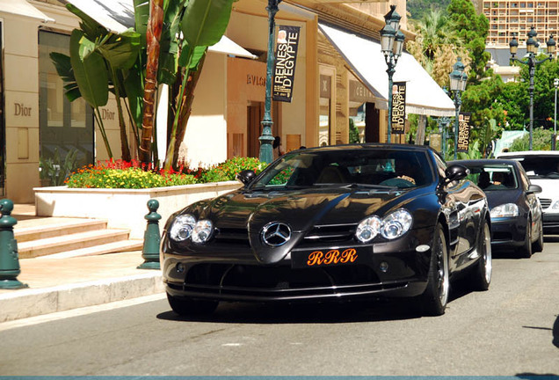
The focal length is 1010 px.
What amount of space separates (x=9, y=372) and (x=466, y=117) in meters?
38.7

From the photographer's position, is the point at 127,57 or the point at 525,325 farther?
the point at 127,57

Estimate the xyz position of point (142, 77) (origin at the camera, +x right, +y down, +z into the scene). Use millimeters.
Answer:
(-2366, -1940, 17422)

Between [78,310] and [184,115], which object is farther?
[184,115]

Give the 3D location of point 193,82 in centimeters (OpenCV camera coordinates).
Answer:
(-153, -192, 1797)

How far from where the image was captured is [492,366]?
20.1ft

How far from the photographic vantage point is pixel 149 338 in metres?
7.27

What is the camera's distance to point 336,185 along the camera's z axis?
9047 millimetres

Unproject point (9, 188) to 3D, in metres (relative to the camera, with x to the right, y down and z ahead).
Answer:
(-5.08, -0.02, 18.91)

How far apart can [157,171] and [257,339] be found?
10.3 metres

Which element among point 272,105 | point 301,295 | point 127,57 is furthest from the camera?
point 272,105

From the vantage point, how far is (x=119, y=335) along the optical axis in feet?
24.5

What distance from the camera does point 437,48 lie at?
69.6m

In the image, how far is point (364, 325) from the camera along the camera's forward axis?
7.75 meters

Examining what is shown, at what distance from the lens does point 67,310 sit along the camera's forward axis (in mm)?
9172

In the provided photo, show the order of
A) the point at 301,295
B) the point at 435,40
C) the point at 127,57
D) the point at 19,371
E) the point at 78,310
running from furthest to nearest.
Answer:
the point at 435,40 > the point at 127,57 > the point at 78,310 > the point at 301,295 > the point at 19,371

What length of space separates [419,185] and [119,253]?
20.1 feet

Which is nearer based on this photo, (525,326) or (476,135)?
(525,326)

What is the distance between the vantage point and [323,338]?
7.14 metres

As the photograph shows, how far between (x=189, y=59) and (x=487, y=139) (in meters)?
46.2

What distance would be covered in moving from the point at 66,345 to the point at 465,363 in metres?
2.77

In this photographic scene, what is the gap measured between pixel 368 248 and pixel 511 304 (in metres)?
2.26

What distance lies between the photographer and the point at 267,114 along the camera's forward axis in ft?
63.6
